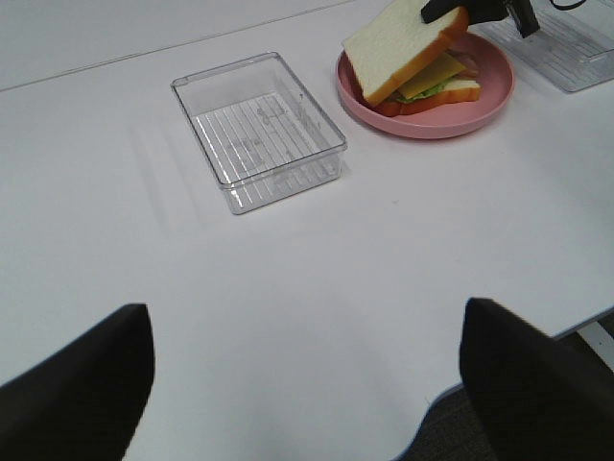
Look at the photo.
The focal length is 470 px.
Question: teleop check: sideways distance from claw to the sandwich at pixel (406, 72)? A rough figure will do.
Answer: Approximately 4 in right.

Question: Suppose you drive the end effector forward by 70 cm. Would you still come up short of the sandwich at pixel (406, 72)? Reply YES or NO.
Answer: NO

